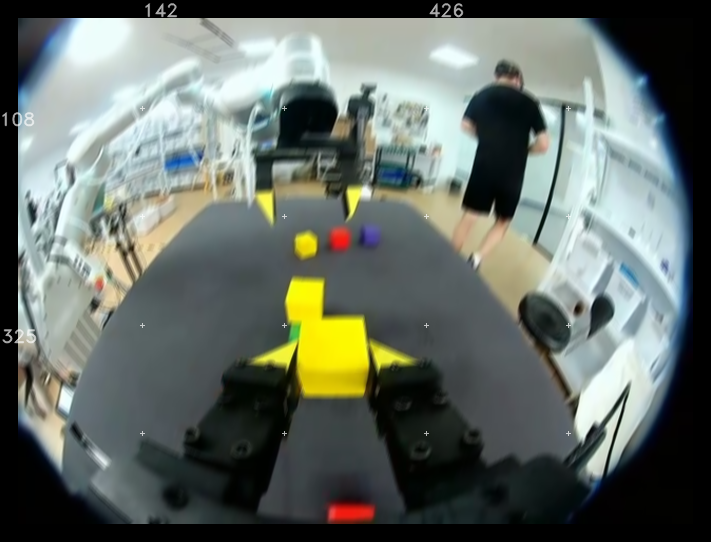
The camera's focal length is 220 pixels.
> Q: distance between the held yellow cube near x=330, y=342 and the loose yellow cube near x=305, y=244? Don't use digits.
Thirty-one centimetres.
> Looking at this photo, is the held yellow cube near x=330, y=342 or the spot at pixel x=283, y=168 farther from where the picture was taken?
The spot at pixel x=283, y=168.
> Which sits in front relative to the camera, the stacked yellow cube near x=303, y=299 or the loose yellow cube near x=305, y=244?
The stacked yellow cube.
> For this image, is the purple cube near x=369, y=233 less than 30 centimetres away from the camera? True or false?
False.
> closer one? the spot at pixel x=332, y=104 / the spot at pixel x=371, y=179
The spot at pixel x=332, y=104.
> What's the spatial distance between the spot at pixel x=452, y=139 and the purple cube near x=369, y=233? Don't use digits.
Five hundred six centimetres.
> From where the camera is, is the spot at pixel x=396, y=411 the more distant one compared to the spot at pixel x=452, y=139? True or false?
False.
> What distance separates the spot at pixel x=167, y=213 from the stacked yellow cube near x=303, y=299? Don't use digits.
Three hundred forty-two centimetres.
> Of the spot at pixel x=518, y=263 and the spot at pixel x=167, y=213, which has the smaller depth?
The spot at pixel x=518, y=263.
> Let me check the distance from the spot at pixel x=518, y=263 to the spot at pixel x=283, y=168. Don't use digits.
Four hundred centimetres.
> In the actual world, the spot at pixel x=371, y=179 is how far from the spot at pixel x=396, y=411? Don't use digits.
Four hundred nine centimetres.
